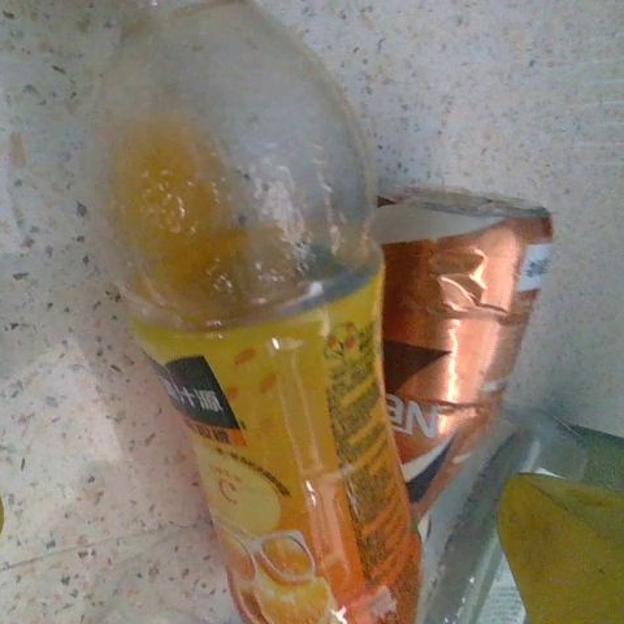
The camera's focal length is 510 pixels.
Operator: From the camera's view, which side of the orange-label juice bottle at pixel (254,389) should I push, right or left, to slide it toward the copper-label bottle at pixel (460,339)?
Robot: left
Operator: Drawing a vertical line through the orange-label juice bottle at pixel (254,389), how many of the copper-label bottle at pixel (460,339) and the orange-label juice bottle at pixel (254,389) lie strictly to its right in the picture: one or none?
Robot: one
Operator: If depth is the z coordinate along the optical axis, pointing away from the lens, is the depth of the orange-label juice bottle at pixel (254,389) higher than that of the copper-label bottle at pixel (460,339)?
Robot: no
Operator: Would it be a mistake to say the copper-label bottle at pixel (460,339) is farther from the camera than the orange-label juice bottle at pixel (254,389)?
Robot: no
